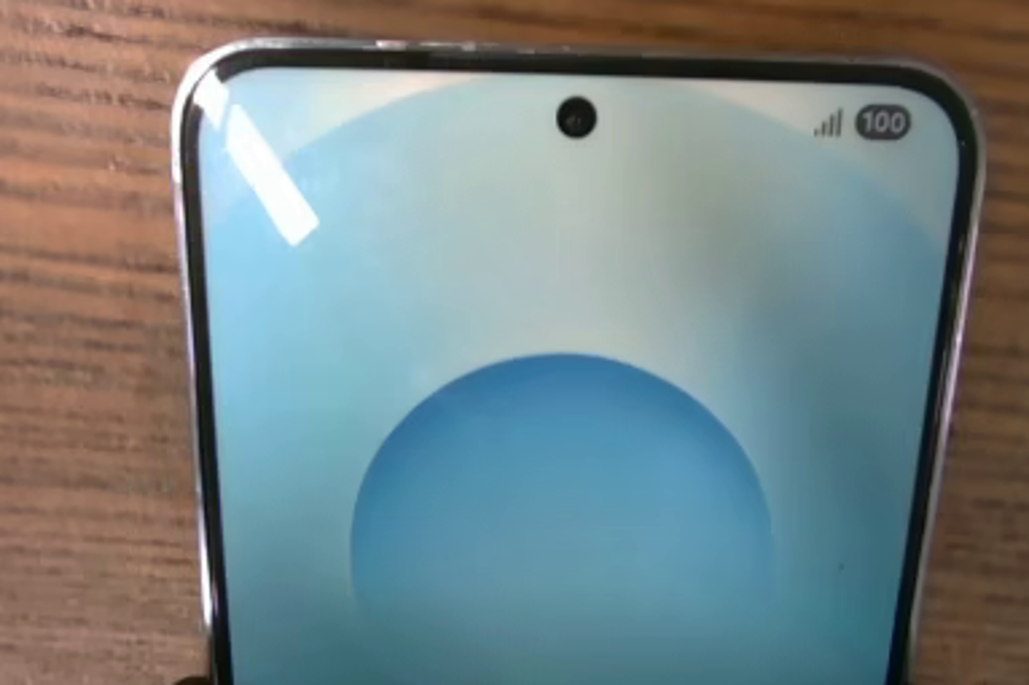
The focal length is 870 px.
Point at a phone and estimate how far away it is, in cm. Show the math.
Position in the image: (576, 269)
Edges: (199, 467), (935, 480)
Span in the image = √((935 - 199)² + (480 - 467)²) = 736 px
Actual span ≈ 7.0 cm
Depth = focal length · actual span / span in the image = 870 · 7.0 / 736 = 8.3 cm
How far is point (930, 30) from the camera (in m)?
0.080
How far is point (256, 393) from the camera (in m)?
0.078
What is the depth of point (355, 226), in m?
0.075
